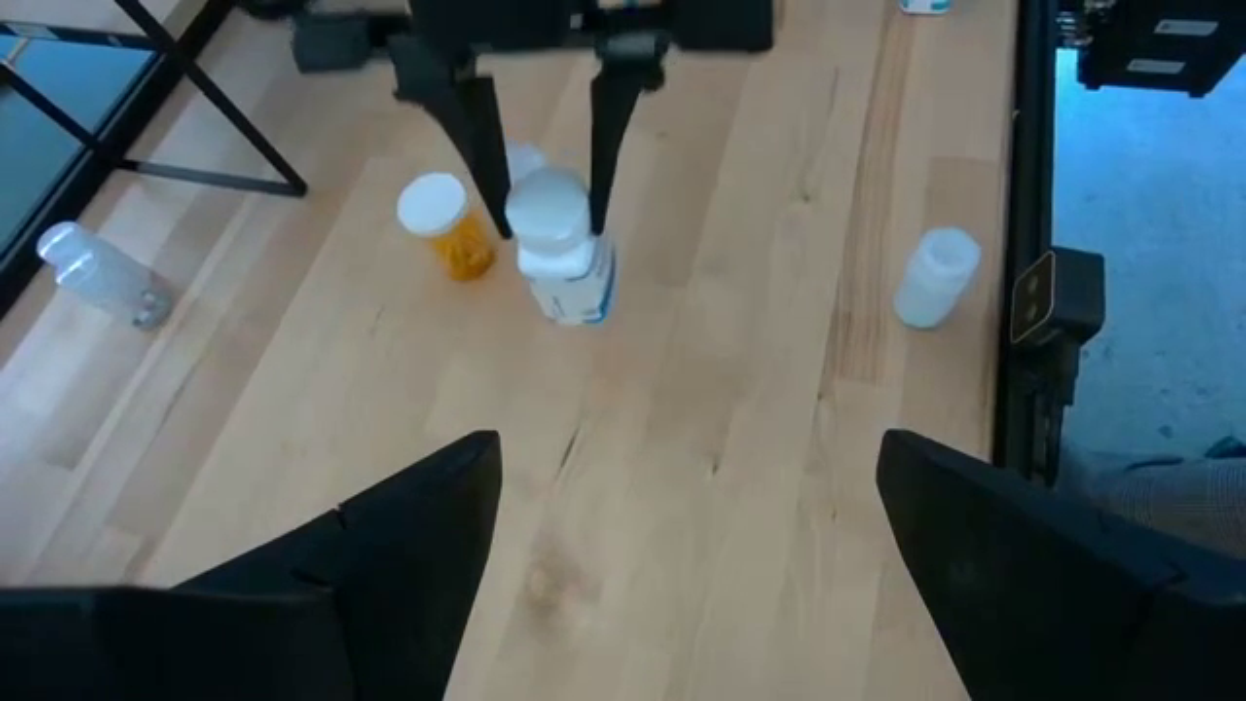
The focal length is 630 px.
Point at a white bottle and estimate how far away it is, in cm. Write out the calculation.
Position in the image: (565, 254)
Endpoints: (518, 267), (593, 234)
Apparent span = √((593 − 518)² + (267 − 234)²) = 82 px
Real span ≈ 3.9 cm
Distance = focal length × real span ÷ apparent span = 630 × 3.9 ÷ 82 = 30.0 cm
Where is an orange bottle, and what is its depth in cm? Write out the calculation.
Position in the image: (439, 217)
Endpoints: (412, 184), (490, 268)
Apparent span = √((490 − 412)² + (268 − 184)²) = 115 px
Real span ≈ 7.6 cm
Distance = focal length × real span ÷ apparent span = 630 × 7.6 ÷ 115 = 41.6 cm
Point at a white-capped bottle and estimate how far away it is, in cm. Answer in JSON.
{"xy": [102, 273], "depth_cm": 43.5}
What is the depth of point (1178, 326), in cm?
125.4
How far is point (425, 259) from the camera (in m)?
0.464
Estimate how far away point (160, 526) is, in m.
0.404
